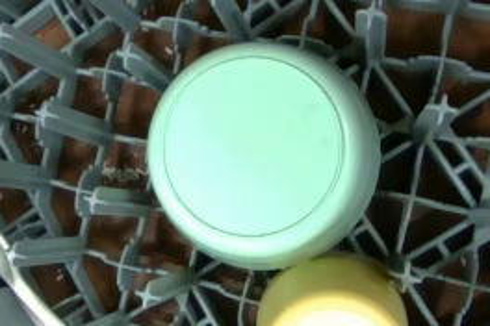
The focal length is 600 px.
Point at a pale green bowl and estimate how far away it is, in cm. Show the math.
Position in the image: (262, 156)
Opposite edges: (147, 156), (379, 156)
Span in the image = 379 - 147 = 232 px
Physical span ≈ 10.8 cm
Distance = focal length × physical span / span in the image = 600 × 10.8 / 232 = 27.9 cm
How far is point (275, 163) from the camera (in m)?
0.269
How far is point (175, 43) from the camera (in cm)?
37.2
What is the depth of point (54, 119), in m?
0.325
